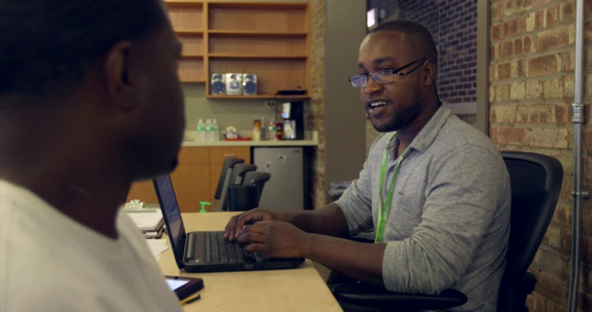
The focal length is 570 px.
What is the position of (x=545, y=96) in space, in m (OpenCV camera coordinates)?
(0.82, -0.19, 1.88)

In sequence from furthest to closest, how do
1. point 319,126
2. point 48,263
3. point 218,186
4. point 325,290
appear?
point 319,126 → point 218,186 → point 325,290 → point 48,263

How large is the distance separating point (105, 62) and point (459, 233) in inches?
42.4

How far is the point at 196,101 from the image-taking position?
659 cm

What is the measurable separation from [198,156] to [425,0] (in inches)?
159

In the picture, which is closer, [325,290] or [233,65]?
[325,290]

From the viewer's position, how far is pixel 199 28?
6.52m

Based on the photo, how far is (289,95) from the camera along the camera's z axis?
6.40 m

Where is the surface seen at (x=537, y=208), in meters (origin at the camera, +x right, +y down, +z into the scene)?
(0.58, 0.13, 1.37)

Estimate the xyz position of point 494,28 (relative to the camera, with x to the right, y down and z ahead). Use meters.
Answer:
(0.75, -0.48, 2.18)

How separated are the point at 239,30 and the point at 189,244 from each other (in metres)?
5.12

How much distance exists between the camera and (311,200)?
6371mm

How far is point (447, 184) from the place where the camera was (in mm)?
1410

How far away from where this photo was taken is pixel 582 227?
5.74 feet

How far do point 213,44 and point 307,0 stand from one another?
119cm

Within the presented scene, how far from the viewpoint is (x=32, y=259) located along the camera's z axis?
422 mm

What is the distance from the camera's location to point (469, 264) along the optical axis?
1429mm

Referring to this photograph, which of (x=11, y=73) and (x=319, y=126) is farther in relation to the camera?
(x=319, y=126)

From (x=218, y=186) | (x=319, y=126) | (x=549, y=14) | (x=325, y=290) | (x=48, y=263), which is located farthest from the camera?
(x=319, y=126)

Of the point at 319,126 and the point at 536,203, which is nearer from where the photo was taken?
the point at 536,203

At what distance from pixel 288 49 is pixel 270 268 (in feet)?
17.8

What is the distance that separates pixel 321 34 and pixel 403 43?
4.06 m

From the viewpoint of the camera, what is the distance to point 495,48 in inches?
85.4
